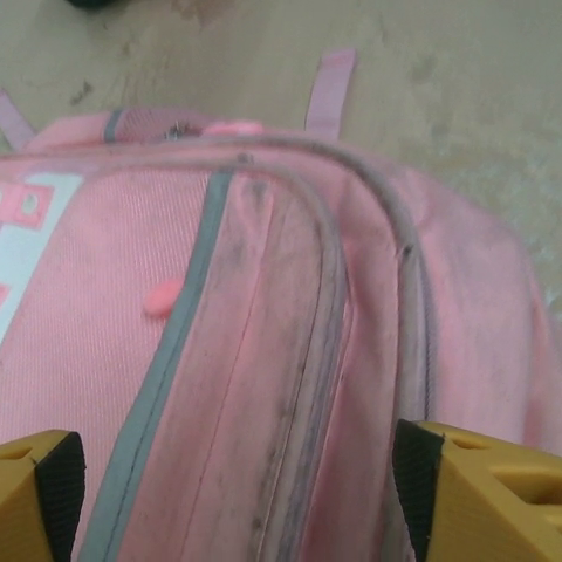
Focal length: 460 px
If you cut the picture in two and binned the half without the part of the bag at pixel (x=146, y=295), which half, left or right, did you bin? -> right
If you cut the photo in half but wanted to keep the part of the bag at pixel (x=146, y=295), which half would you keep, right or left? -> left
